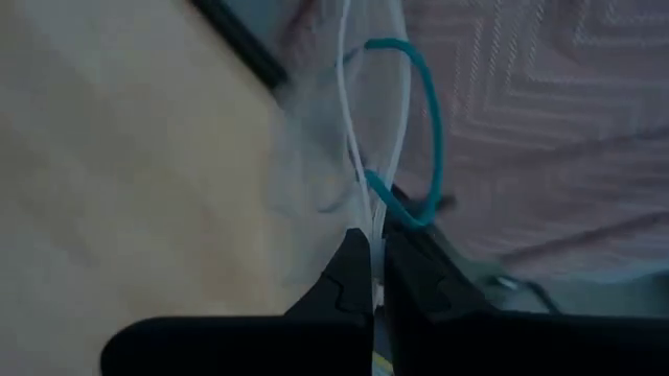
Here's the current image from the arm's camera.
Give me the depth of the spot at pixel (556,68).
72.3 cm

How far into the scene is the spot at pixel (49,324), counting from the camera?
20.2 cm

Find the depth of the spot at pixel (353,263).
7.8 cm

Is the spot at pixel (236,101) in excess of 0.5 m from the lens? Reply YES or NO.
NO

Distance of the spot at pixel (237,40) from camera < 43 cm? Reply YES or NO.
YES

